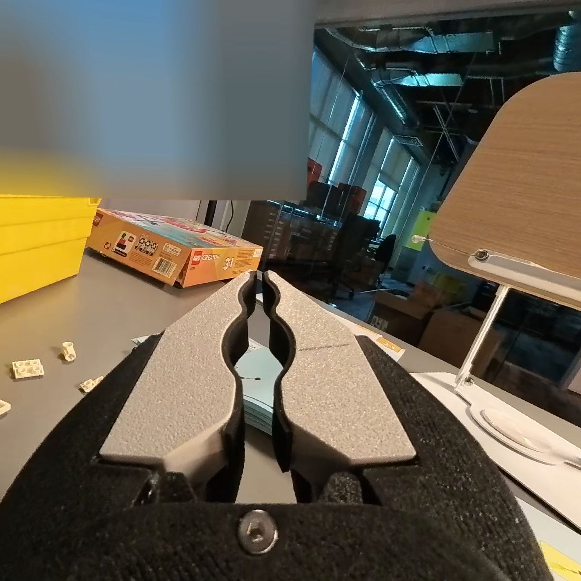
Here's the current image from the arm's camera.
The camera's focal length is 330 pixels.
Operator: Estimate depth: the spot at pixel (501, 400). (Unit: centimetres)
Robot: The camera is 46.3 centimetres from the spot at pixel (501, 400).
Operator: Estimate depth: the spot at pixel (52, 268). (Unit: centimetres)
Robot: The camera is 33.0 centimetres from the spot at pixel (52, 268).
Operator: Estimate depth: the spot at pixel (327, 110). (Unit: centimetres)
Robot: The camera is 513.1 centimetres from the spot at pixel (327, 110).
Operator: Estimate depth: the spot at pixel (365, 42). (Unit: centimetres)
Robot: The camera is 362.9 centimetres from the spot at pixel (365, 42).
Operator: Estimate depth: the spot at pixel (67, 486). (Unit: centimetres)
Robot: The camera is 5.5 centimetres from the spot at pixel (67, 486).
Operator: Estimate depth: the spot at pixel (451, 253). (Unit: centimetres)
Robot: The camera is 40.3 centimetres from the spot at pixel (451, 253).
